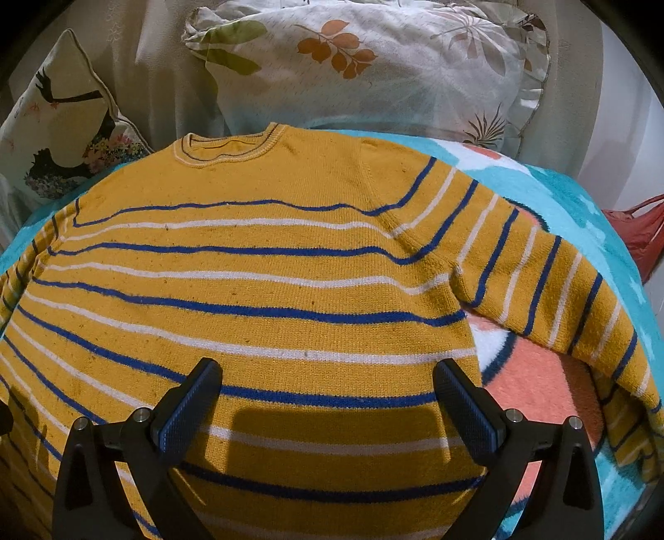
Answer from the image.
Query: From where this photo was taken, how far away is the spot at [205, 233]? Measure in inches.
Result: Roughly 6.5 inches from the viewpoint.
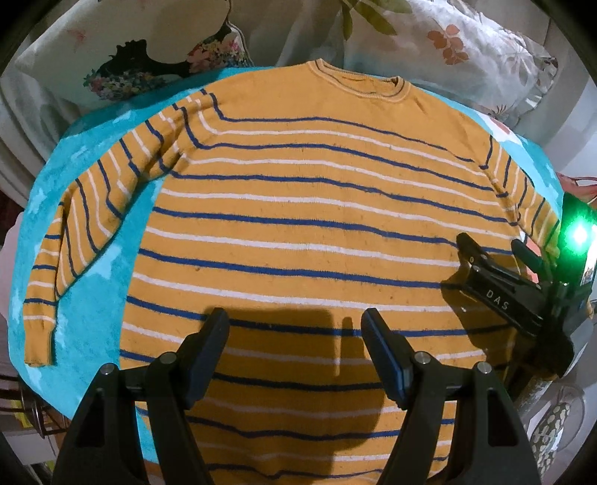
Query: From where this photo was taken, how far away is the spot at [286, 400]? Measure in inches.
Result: Roughly 5.1 inches from the viewpoint.
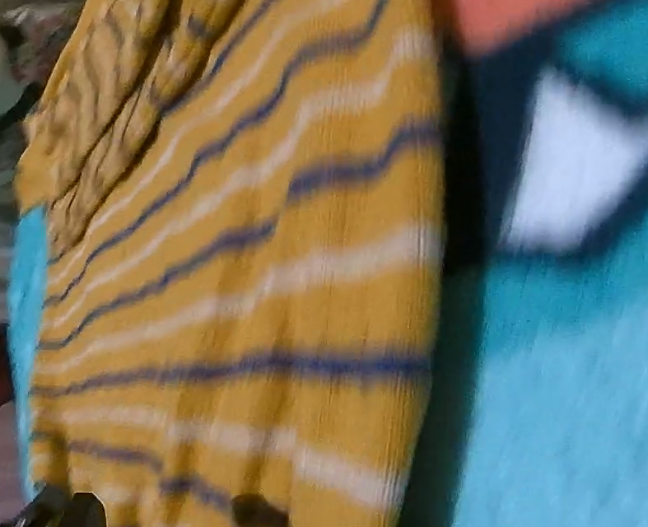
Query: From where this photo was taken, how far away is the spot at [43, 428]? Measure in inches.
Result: Roughly 12.5 inches from the viewpoint.
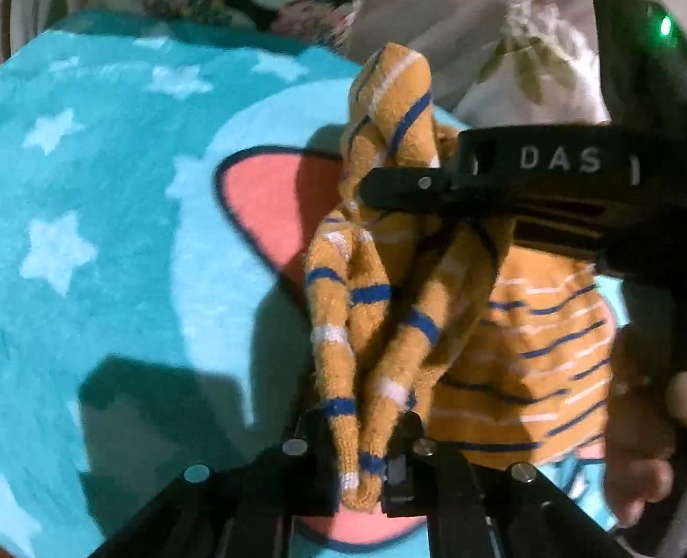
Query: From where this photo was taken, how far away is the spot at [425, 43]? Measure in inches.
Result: Roughly 12.4 inches from the viewpoint.
